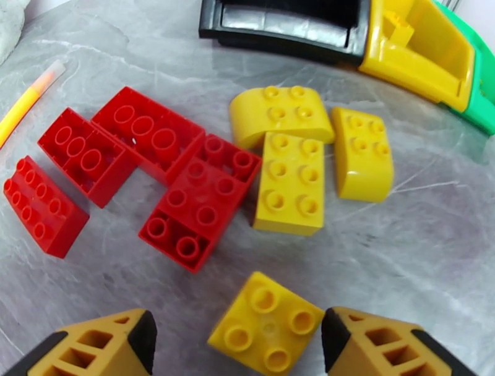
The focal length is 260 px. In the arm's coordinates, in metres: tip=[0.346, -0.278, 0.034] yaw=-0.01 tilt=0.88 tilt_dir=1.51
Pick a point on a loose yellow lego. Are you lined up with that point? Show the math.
Loose yellow lego: at (266, 324)
Where the gripper would land if it went straight down: (246, 321)
Error right in the image ≈ 0.006 m
Error up in the image ≈ -0.001 m
Image right, in the arm's axes = (cos(yaw), sin(yaw)) = (cos(-0.01), sin(-0.01)) = (1.000, -0.010)
Image up, in the arm's axes = (-sin(yaw), cos(yaw)) = (0.010, 1.000)
Move = error right × image right + error up × image up = 0.006 × (1.000, -0.010) + (-0.001) × (0.010, 1.000) = (0.006, -0.001) m
Goal = tip + move = (0.346, -0.278) + (0.006, -0.001) = (0.352, -0.279) m
Distance to move = √(0.006² + (-0.001)²) = 0.006 m
Lined up (within 0.02 m)? 0.006 < 0.02, so yes
